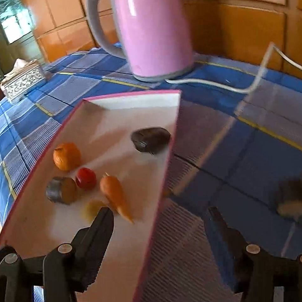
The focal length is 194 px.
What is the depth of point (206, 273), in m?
0.148
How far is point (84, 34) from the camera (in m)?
0.723
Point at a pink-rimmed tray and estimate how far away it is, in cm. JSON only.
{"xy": [131, 115], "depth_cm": 30.8}
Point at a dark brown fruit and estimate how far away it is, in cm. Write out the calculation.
Position in the image: (150, 139)
Endpoints: (131, 141), (169, 141)
Size in the image = 169 − 131 = 38 px
True size ≈ 4.7 cm
Depth = focal length × true size ÷ size in the image = 194 × 4.7 ÷ 38 = 24.0 cm
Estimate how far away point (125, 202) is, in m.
0.196
